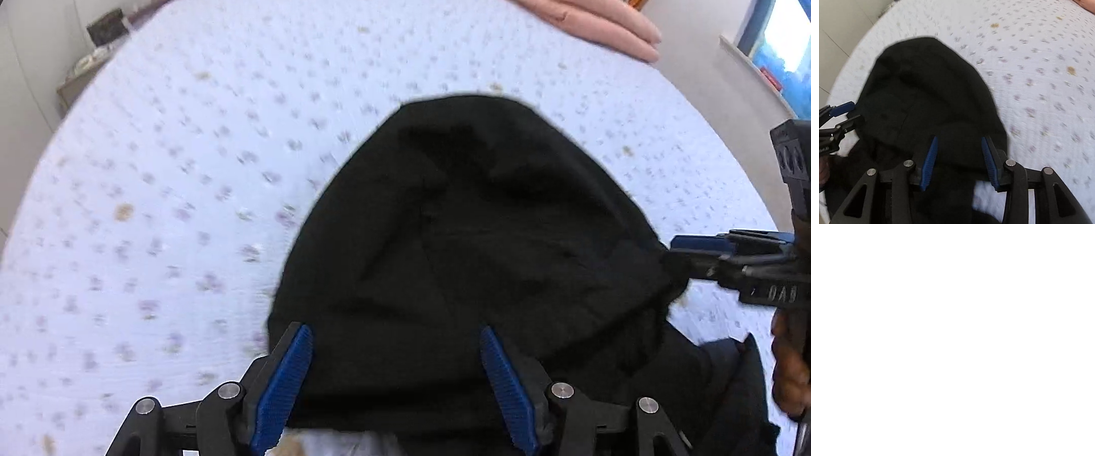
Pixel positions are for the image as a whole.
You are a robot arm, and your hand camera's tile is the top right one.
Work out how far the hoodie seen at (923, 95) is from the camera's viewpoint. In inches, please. 7.1 inches
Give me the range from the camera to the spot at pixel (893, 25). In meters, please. 0.365 meters
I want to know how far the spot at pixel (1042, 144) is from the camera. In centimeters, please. 12.3 centimeters
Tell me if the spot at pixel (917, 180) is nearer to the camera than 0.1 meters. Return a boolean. true
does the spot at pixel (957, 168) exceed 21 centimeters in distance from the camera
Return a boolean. false
